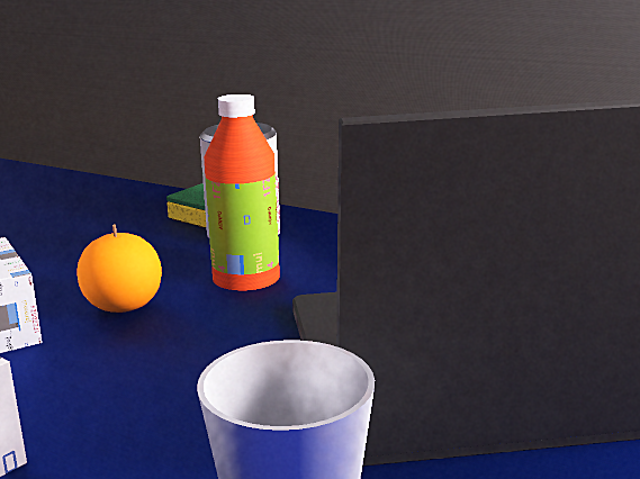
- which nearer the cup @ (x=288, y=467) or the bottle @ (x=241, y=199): the cup
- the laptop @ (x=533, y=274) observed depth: 47 centimetres
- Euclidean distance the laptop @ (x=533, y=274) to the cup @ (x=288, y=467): 17 centimetres
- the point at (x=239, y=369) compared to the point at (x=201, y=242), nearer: the point at (x=239, y=369)
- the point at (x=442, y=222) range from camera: 44 centimetres
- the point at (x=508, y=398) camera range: 51 centimetres
